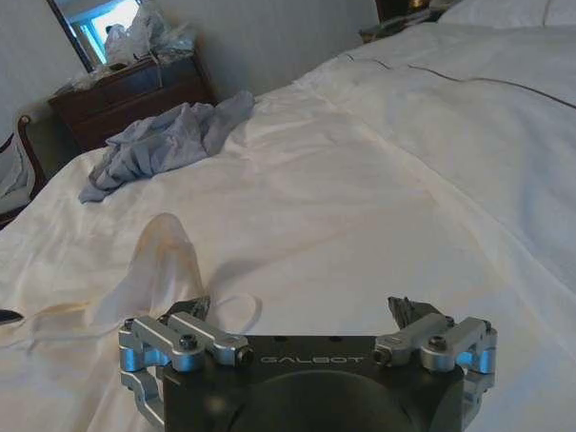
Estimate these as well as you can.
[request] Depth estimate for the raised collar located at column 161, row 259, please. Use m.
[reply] Approximately 0.482 m
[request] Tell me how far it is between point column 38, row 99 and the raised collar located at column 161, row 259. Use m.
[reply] Approximately 3.462 m
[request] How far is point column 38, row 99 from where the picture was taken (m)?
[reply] Approximately 3.129 m
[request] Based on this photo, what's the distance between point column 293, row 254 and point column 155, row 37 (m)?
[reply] Approximately 2.732 m
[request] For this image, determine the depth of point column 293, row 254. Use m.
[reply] Approximately 0.485 m
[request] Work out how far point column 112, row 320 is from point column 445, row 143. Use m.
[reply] Approximately 0.495 m
